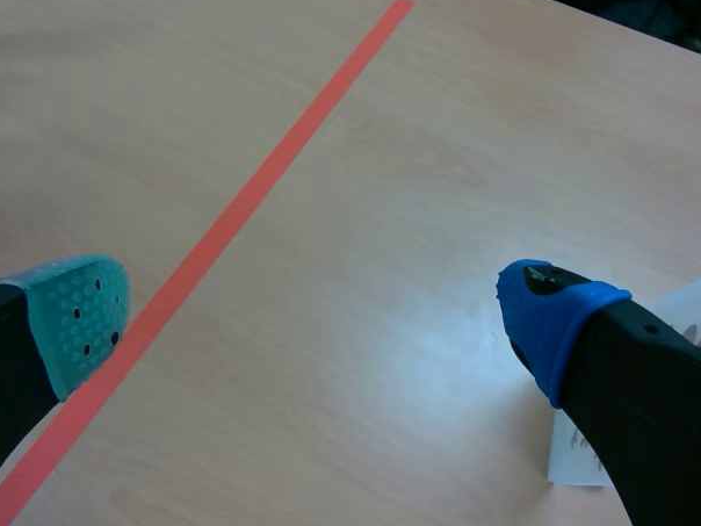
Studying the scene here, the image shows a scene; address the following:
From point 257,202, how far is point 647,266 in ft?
1.078

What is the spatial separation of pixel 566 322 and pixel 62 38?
528 millimetres

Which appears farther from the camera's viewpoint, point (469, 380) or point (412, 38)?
point (412, 38)

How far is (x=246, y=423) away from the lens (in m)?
0.294

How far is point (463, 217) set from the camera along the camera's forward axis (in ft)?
1.250

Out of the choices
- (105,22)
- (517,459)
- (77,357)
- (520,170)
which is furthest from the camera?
(105,22)

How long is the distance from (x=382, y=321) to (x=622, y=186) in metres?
0.265

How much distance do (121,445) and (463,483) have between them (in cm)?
21.8

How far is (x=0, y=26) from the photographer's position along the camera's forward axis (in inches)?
17.28

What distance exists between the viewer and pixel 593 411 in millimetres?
81

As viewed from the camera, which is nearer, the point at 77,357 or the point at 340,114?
the point at 77,357

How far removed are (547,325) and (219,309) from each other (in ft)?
0.895

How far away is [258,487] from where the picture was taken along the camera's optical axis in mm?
278

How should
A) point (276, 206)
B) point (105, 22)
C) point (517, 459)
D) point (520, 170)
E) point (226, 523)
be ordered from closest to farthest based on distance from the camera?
point (226, 523) → point (517, 459) → point (276, 206) → point (520, 170) → point (105, 22)

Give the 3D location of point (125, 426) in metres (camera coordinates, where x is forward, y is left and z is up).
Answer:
(0.287, 0.143, -0.104)

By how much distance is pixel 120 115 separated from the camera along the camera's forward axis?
0.400m

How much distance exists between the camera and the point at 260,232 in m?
0.359

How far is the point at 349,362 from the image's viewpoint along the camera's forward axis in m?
0.318

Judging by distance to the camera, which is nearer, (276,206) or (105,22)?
(276,206)

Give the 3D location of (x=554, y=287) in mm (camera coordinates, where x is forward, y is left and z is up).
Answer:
(89, -40, -5)

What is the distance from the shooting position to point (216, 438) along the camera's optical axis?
0.289 metres

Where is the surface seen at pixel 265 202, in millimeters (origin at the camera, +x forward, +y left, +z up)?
(372, 69, 49)

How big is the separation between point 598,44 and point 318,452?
0.519 m
